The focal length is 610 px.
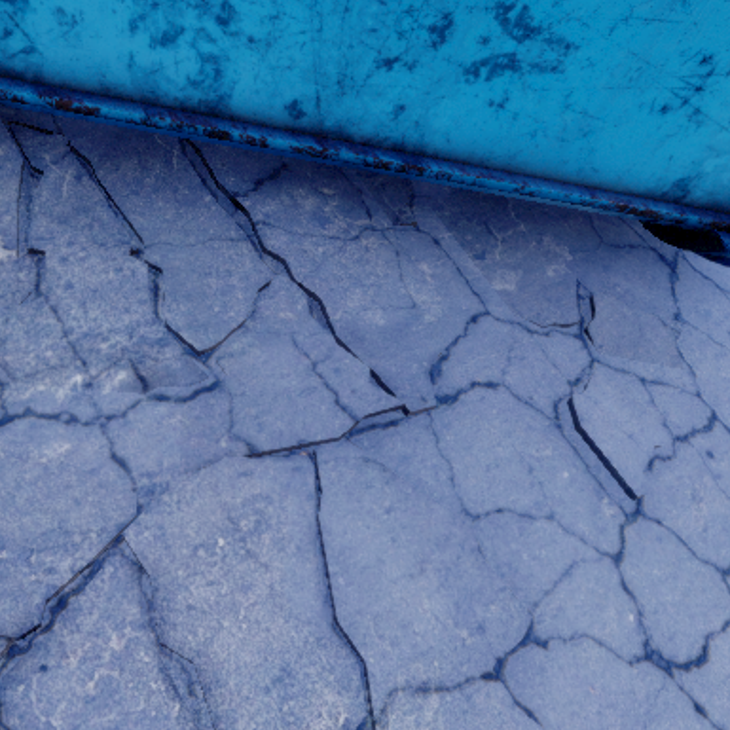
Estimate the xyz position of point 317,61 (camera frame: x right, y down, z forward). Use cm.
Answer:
(-23, -136, 272)

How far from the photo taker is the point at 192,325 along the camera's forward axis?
116 inches

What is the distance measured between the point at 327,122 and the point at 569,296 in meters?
1.87

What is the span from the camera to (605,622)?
2.75 m

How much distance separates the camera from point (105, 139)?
3618 mm

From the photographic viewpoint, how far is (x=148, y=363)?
277cm

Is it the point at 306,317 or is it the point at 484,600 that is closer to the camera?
the point at 484,600

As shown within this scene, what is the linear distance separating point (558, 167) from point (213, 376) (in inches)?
83.2

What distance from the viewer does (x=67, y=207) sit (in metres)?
3.15

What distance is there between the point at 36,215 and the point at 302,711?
8.89 ft

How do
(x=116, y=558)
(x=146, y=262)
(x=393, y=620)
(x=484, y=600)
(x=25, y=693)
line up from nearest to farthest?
(x=25, y=693), (x=116, y=558), (x=393, y=620), (x=484, y=600), (x=146, y=262)

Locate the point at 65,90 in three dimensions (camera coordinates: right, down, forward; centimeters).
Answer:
(-142, -130, 272)

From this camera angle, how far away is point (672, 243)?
4382 millimetres

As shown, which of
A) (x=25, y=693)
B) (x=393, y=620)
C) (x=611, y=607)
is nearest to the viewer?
(x=25, y=693)

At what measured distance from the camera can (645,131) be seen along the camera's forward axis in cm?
320

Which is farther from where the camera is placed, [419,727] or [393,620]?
[393,620]

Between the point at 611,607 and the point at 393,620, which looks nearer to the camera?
the point at 393,620

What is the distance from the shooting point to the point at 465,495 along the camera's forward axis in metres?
2.91

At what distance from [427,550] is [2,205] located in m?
2.74

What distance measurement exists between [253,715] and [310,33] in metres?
2.71

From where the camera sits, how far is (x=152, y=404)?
8.76 feet

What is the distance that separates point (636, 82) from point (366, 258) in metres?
1.55

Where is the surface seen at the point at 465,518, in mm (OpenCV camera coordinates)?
(432, 689, 2793)
